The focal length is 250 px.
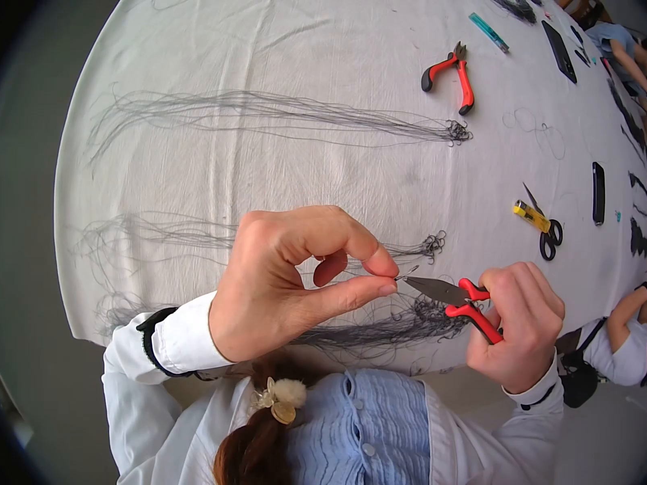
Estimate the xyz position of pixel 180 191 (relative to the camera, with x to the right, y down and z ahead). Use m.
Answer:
(-0.151, -0.053, 0.226)

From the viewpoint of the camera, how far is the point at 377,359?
0.267 meters

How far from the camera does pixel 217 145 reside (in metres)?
0.223

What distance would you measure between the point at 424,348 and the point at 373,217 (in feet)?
0.581

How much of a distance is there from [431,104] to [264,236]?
24.7 centimetres

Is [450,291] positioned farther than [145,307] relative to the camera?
No

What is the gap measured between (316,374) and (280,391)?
102mm

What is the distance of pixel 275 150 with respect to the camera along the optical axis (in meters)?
0.230

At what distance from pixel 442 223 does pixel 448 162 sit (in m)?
0.070

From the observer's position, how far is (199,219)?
233mm

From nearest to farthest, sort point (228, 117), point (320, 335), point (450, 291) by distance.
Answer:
point (450, 291)
point (228, 117)
point (320, 335)

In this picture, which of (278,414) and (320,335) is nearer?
(278,414)

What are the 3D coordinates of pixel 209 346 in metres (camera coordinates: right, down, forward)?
(-0.067, 0.059, 0.124)

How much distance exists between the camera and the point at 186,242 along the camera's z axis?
0.235 meters

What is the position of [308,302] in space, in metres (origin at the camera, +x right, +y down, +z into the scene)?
(-0.008, 0.031, 0.124)

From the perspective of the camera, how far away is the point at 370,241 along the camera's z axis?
0.126 m

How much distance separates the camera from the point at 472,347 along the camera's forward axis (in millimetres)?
144

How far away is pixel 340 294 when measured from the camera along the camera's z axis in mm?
127

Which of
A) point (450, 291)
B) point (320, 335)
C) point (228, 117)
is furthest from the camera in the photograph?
point (320, 335)

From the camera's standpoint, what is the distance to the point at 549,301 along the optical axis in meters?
0.112

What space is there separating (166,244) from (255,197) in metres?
0.114

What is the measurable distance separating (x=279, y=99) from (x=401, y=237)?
7.62 inches

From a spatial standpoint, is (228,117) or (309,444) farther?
(228,117)
